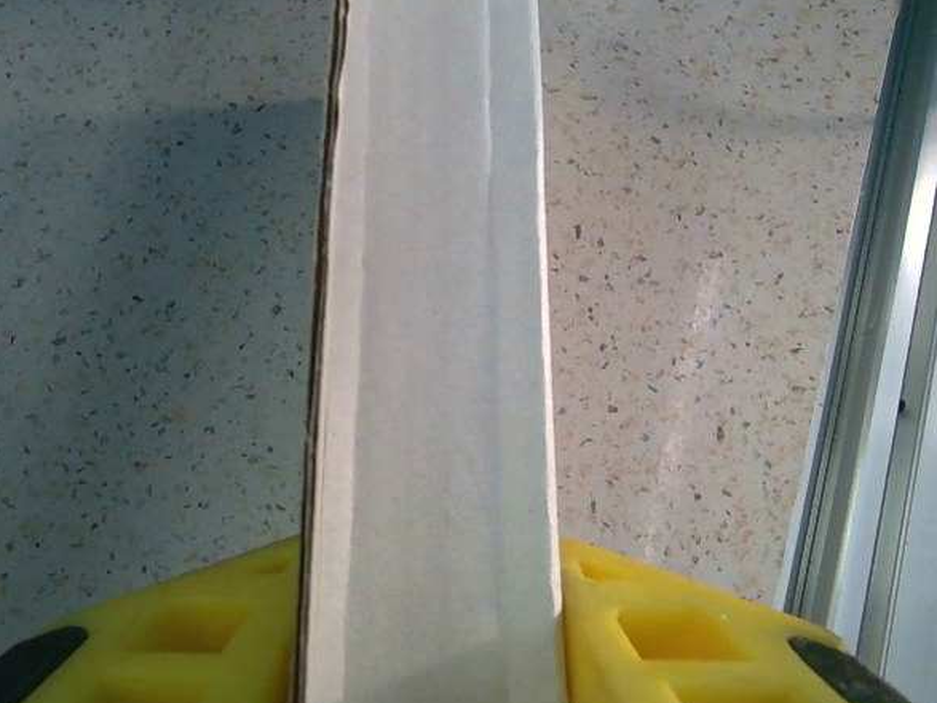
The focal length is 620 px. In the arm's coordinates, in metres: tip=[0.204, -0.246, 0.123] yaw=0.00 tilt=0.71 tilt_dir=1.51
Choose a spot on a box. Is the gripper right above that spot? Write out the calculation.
Box: at (430, 360)
Going straight down, the gripper lands at: (434, 571)
Error right in the image ≈ -0.001 m
Error up in the image ≈ 0.027 m
Image right, in the arm's axes = (cos(yaw), sin(yaw)) = (cos(0.00), sin(0.00)) = (1.000, 0.000)
Image up, in the arm's axes = (-sin(yaw), cos(yaw)) = (0.000, 1.000)
Move = error right × image right + error up × image up = -0.001 × (1.000, 0.000) + 0.027 × (0.000, 1.000) = (-0.001, 0.027) m
New position = tip + move = (0.204, -0.246) + (-0.001, 0.027) = (0.203, -0.219) m
Length of the move = √((-0.001)² + 0.027²) = 0.027 m
Lined up (within 0.02 m)? 0.027 ≥ 0.02, so no
